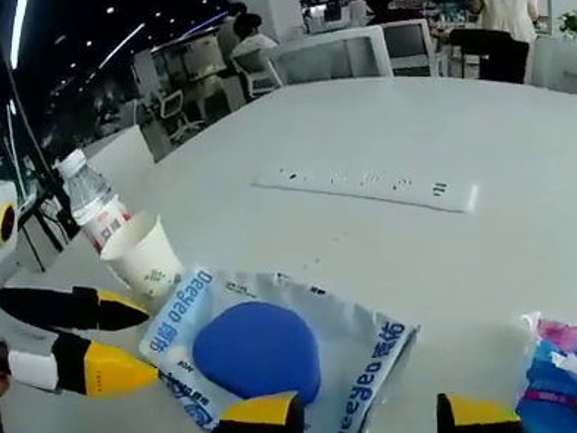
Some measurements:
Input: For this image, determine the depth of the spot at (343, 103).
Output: From the viewpoint of this photo, the spot at (343, 103) is 70.7 cm away.
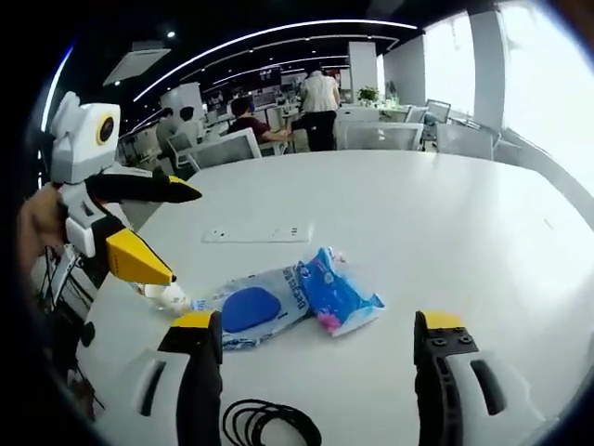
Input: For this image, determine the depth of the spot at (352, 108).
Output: From the viewpoint of this photo, the spot at (352, 108) is 263.9 cm away.
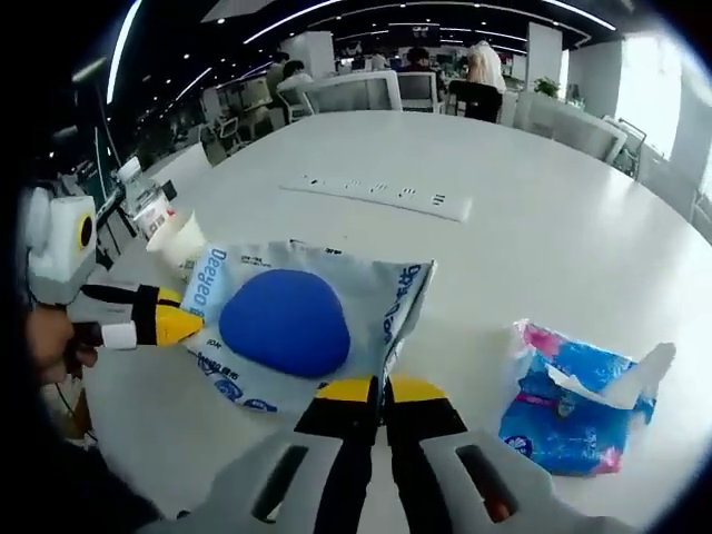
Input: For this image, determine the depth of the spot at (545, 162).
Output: From the viewpoint of this photo, the spot at (545, 162) is 39.5 cm away.
